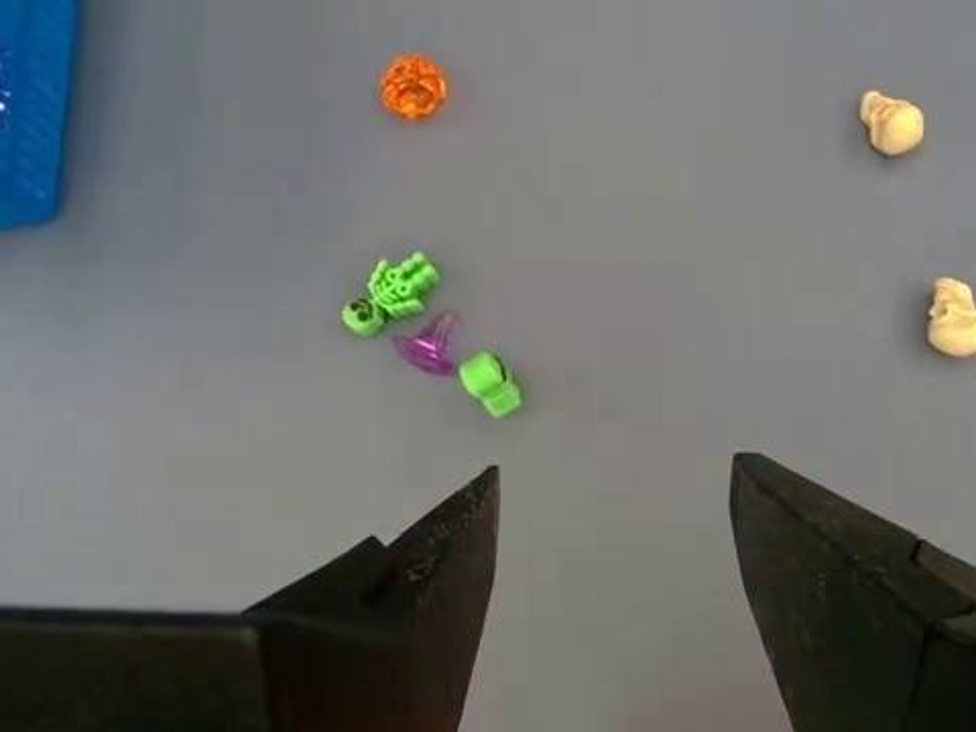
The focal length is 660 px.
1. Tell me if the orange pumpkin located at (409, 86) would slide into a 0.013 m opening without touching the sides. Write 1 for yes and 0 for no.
0
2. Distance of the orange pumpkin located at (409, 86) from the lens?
24 cm
